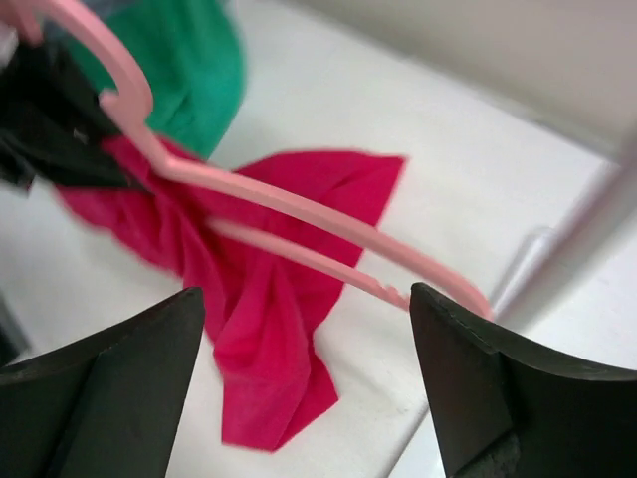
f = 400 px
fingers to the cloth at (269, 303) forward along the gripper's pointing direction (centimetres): 14
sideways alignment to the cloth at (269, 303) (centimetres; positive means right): -5
